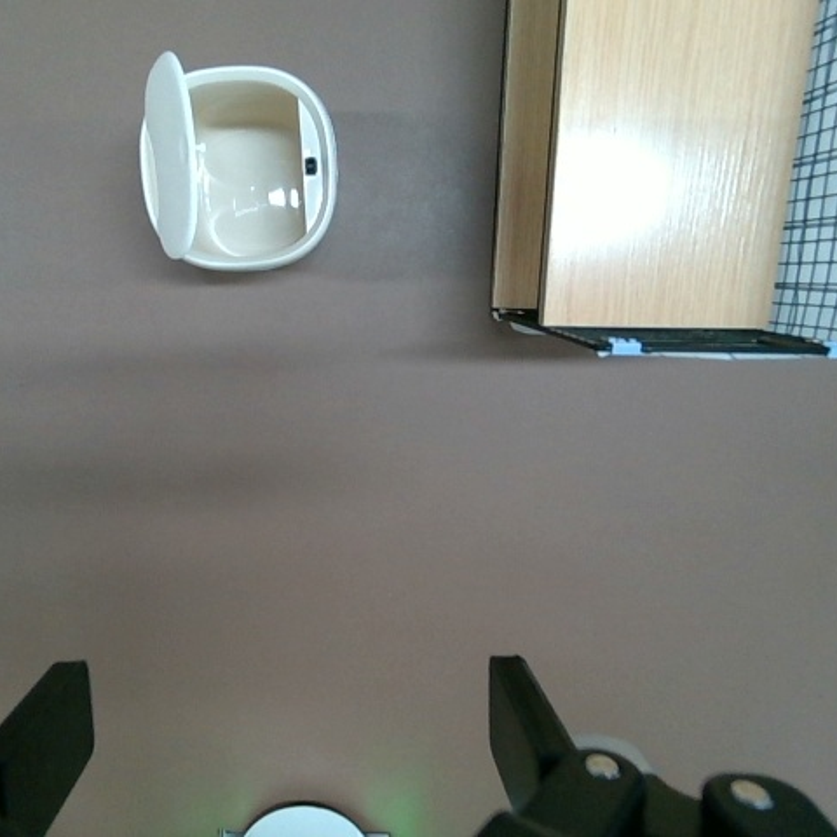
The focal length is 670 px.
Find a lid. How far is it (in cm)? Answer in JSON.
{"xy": [170, 135], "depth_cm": 42.5}
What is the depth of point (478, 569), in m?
0.67
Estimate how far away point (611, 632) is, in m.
0.68
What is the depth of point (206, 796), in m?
0.73
